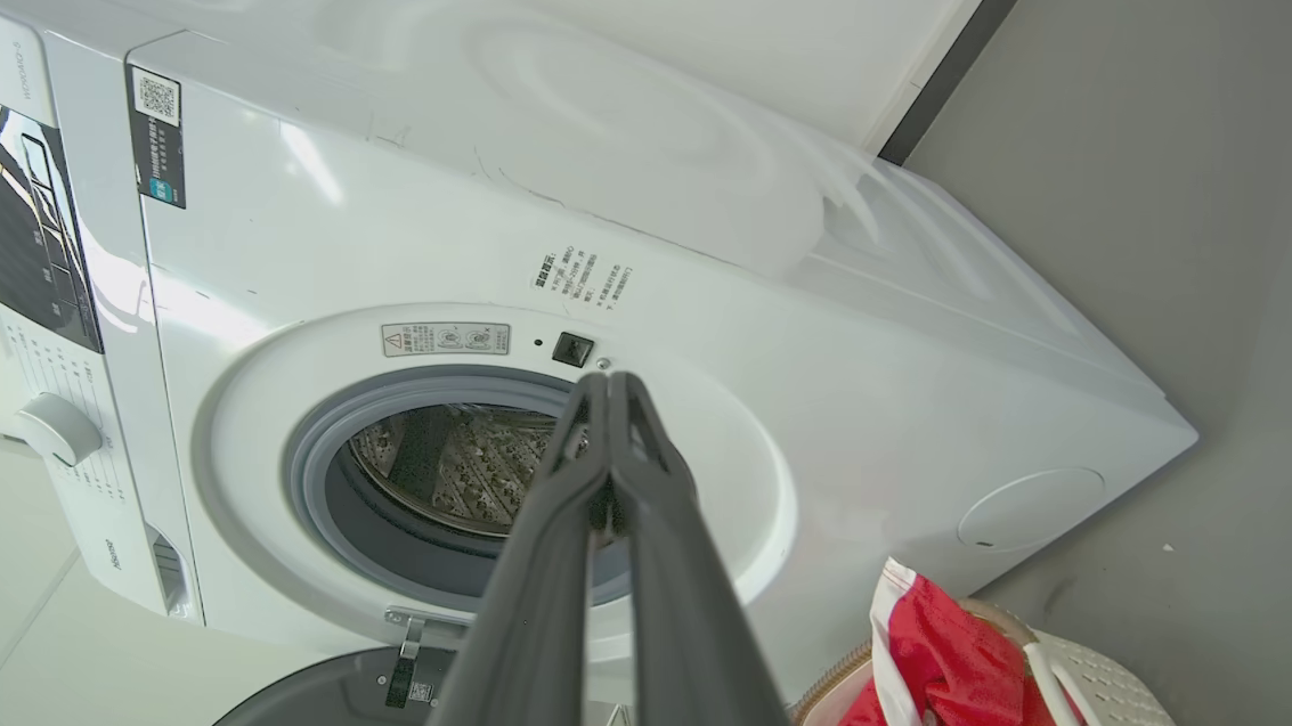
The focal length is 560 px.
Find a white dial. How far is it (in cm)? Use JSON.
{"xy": [58, 425], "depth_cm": 38.9}
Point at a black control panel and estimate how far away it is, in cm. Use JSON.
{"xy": [1, 215], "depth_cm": 29.5}
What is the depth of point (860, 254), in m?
0.408
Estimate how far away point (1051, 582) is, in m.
0.489
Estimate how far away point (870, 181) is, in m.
0.636
